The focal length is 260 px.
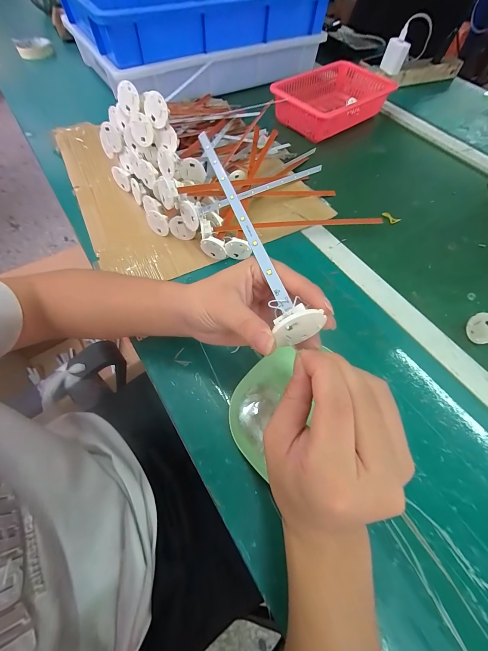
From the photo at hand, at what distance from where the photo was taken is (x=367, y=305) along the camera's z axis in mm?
348

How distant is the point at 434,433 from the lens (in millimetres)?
275

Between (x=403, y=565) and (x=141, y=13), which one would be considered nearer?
(x=403, y=565)

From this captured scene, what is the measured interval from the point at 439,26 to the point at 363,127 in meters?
0.802

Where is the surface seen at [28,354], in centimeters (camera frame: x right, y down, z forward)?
(-87.7, 11.8, 103.9)

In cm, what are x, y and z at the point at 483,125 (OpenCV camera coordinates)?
(56.6, -47.5, 60.5)

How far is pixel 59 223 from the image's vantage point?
5.033 ft

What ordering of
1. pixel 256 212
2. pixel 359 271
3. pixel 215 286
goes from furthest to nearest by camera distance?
pixel 256 212 > pixel 359 271 > pixel 215 286

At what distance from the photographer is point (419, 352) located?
318 mm

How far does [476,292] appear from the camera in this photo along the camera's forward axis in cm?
37.6

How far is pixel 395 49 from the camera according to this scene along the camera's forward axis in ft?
1.989

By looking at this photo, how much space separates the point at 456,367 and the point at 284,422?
273 millimetres

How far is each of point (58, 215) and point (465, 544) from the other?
6.973ft

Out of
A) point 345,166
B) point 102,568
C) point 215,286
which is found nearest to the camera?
point 215,286

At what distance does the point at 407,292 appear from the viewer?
36.7cm

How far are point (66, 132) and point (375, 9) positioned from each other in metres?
1.235

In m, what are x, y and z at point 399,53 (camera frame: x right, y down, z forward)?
(0.370, -0.646, 0.606)

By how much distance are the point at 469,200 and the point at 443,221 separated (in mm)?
100

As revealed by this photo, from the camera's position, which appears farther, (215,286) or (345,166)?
(345,166)

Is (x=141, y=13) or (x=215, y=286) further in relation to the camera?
(x=141, y=13)

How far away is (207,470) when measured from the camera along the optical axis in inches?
10.06

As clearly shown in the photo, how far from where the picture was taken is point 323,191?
1.530 ft

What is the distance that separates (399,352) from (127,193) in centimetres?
50.1
